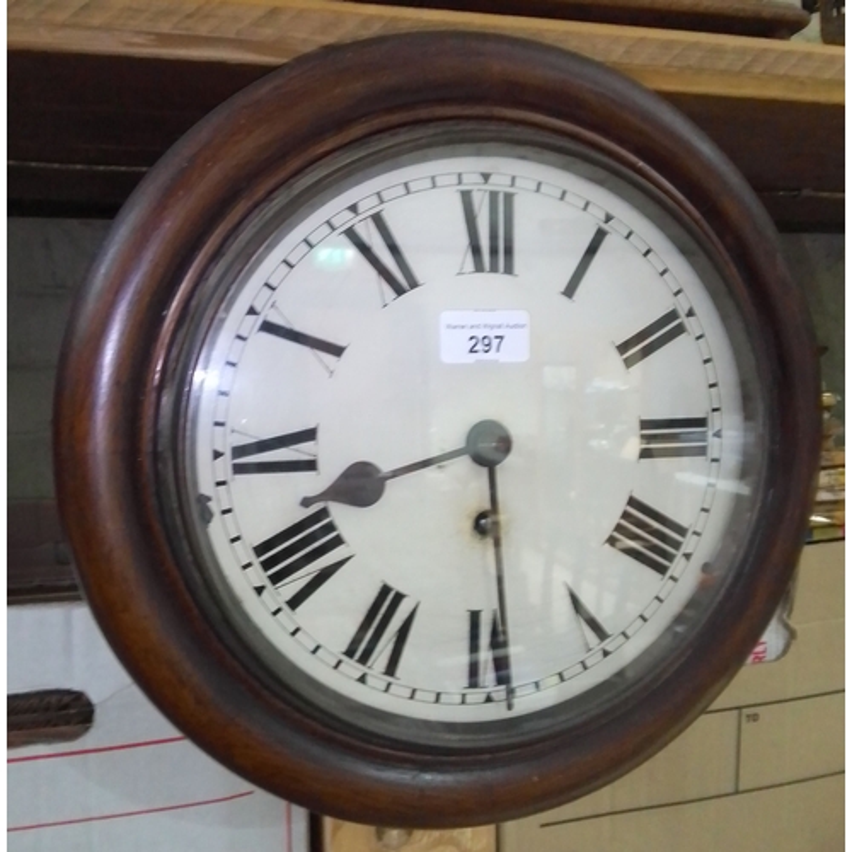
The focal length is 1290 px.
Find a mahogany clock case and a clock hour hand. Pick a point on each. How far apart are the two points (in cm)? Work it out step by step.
Mahogany clock case: at (166, 346), depth ~ 59.3 cm
Clock hour hand: at (374, 477), depth ~ 64.2 cm
Gap across the image ~ 11.3 cm
Depth gap = 64.2 - 59.3 = 4.9 cm
Distance = sqrt(gap across the image**2 + depth gap**2) = sqrt(11.3**2 + 4.9**2) = 12.3 cm
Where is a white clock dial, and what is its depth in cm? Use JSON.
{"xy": [467, 437], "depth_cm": 65.6}
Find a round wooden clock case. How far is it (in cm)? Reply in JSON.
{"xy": [438, 428], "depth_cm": 65.3}
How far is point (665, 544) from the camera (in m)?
0.681
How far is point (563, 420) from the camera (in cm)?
66.9
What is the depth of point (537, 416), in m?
0.667
